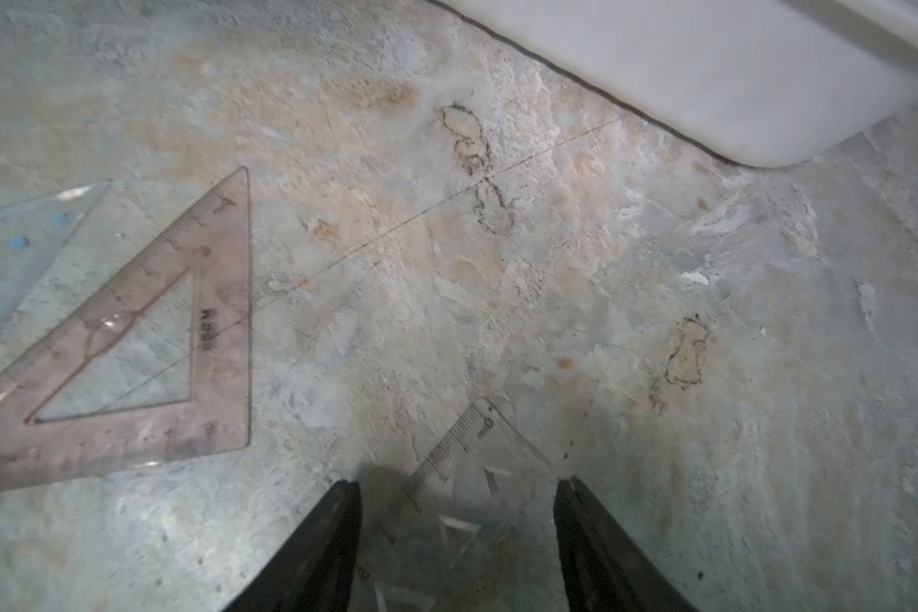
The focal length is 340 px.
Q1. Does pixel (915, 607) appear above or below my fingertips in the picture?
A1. below

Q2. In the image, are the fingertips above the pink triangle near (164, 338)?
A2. no

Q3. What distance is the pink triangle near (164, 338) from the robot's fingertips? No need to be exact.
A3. 0.09 m

